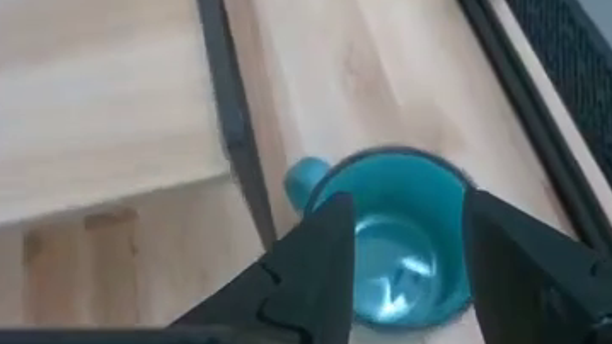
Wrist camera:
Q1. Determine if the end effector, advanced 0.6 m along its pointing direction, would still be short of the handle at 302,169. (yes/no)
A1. No

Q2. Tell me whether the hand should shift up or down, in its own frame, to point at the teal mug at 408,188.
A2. For pointing at the teal mug at 408,188, the required vertical shift in the gripper's own frame is down.

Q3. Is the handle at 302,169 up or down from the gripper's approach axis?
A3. In the gripper frame, pointing straight at the handle at 302,169 requires the gripper to move down.

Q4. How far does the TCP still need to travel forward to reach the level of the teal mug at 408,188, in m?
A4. The along-axis distance from the fingertips to the teal mug at 408,188 works out to 0.237 m.

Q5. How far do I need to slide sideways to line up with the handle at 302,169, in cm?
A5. The side offset from the fingertips to the handle at 302,169 works out to 5.0 cm left.

